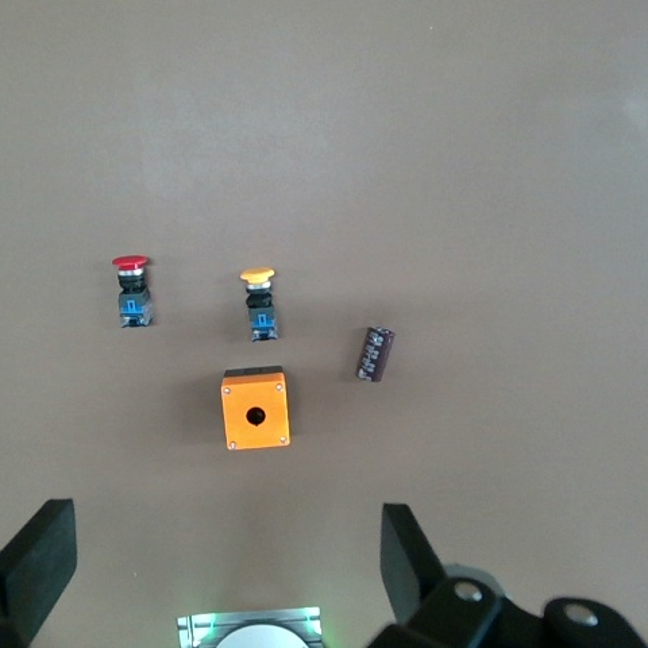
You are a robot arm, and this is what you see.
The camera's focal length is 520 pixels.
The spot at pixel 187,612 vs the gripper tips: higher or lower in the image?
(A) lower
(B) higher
A
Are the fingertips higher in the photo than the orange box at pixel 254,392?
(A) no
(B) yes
A
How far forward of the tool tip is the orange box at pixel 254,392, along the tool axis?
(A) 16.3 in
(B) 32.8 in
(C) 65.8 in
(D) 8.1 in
A
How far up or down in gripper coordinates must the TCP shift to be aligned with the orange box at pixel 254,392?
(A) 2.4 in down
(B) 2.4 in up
A
